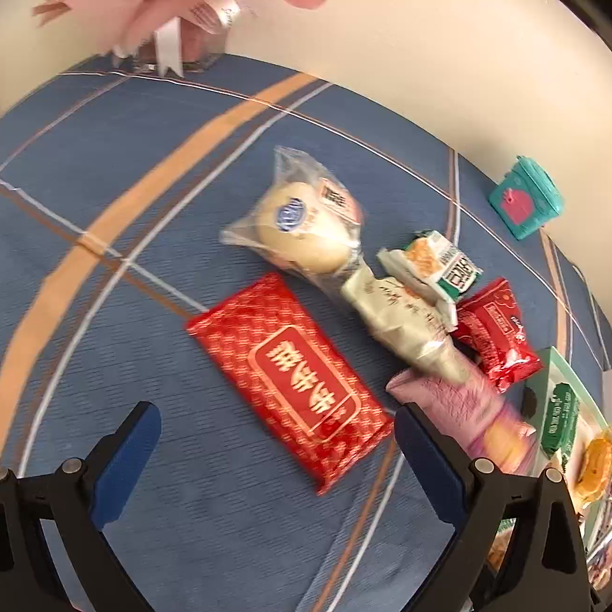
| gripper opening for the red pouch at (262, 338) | 5.3 cm. |
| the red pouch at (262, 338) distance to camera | 14.8 cm. |
